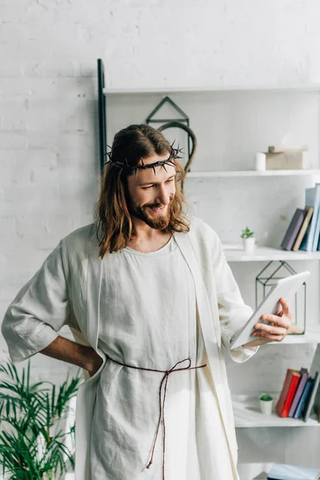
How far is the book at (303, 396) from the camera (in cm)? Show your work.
Endpoints: (312, 378), (296, 418)
True span ≈ 17.5 cm
Span in pixels = sqrt((312 - 296)^2 + (418 - 378)^2) = 43 px
Focal length ≈ 560 px
Depth = focal length * true span / span in pixels = 560 * 17.5 / 43 = 227.9 cm
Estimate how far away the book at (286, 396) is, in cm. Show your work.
Endpoints: (294, 370), (280, 416)
True span ≈ 19.9 cm
Span in pixels = sqrt((294 - 280)^2 + (416 - 370)^2) = 48 px
Depth = focal length * true span / span in pixels = 560 * 19.9 / 48 = 232.2 cm
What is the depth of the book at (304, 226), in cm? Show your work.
Endpoints: (310, 206), (296, 251)
True span ≈ 18.6 cm
Span in pixels = sqrt((310 - 296)^2 + (251 - 206)^2) = 47 px
Depth = focal length * true span / span in pixels = 560 * 18.6 / 47 = 221.6 cm
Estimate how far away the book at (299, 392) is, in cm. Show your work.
Endpoints: (305, 368), (292, 417)
True span ≈ 20.4 cm
Span in pixels = sqrt((305 - 292)^2 + (417 - 368)^2) = 51 px
Depth = focal length * true span / span in pixels = 560 * 20.4 / 51 = 224.0 cm
